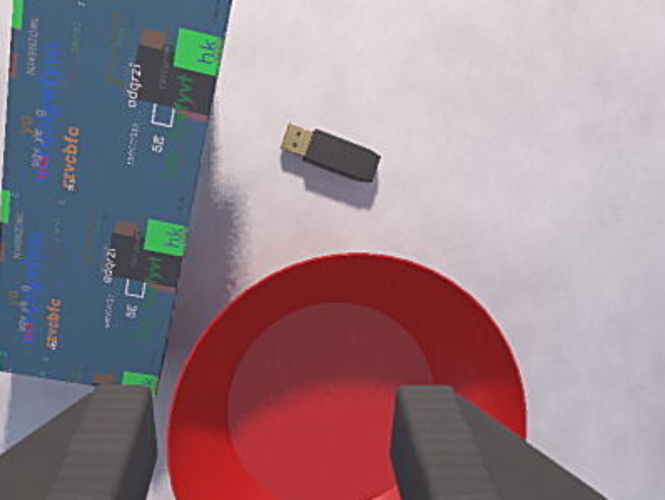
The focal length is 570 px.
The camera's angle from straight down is 13 deg.
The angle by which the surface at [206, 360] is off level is 57 deg.
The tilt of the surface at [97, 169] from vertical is 71 deg.
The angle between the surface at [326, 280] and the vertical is 38 deg.
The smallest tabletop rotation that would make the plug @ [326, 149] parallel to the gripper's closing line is 19 deg.
